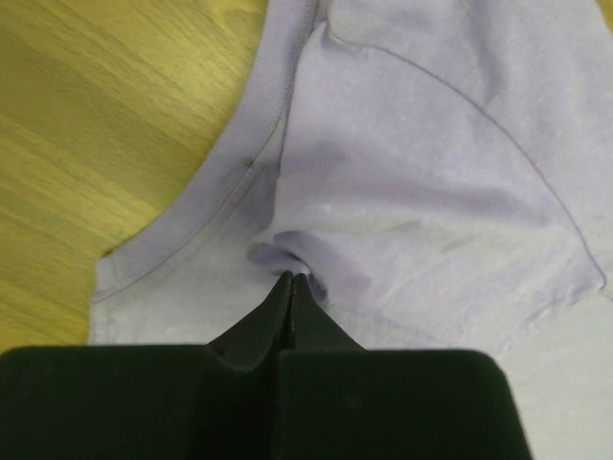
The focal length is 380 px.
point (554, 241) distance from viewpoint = 20.9 cm
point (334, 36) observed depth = 16.0 cm
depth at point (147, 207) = 17.2 cm
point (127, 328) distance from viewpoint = 18.1 cm
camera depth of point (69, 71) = 15.2 cm
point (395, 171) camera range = 18.3 cm
